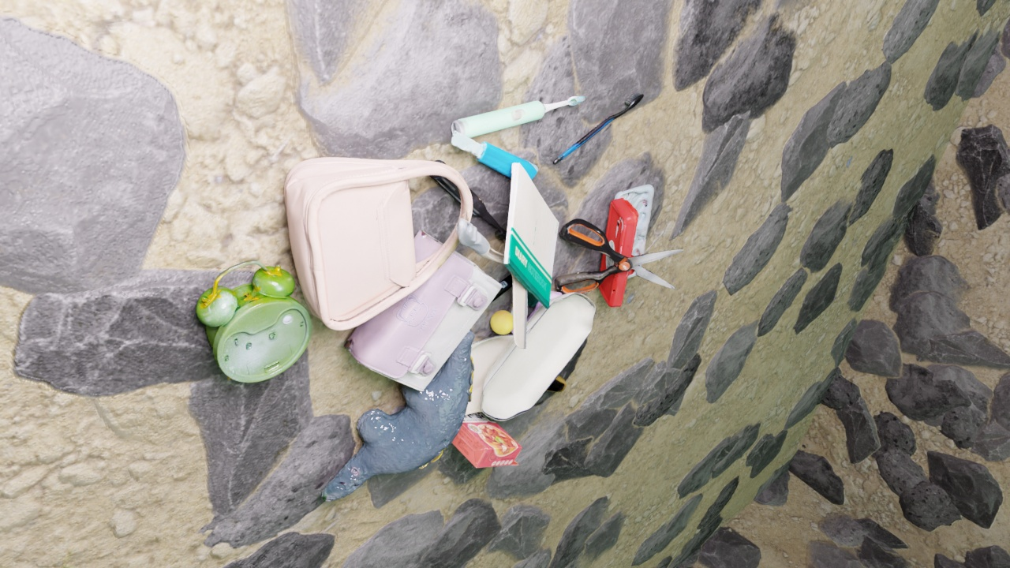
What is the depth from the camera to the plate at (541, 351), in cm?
124.4
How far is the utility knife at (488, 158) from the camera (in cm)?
97.8
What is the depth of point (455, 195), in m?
1.002
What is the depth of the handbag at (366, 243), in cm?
86.5
